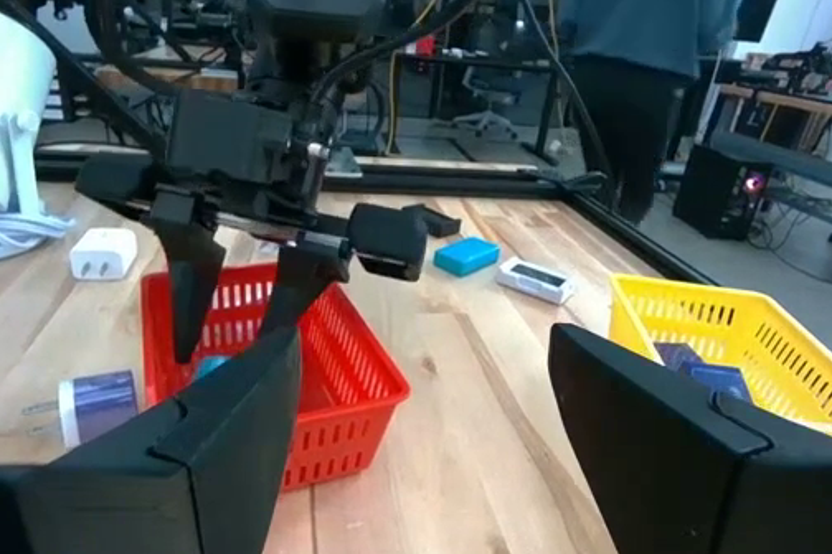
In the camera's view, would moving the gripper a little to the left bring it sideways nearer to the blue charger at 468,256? no
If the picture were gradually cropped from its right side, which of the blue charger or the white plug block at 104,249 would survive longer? the white plug block
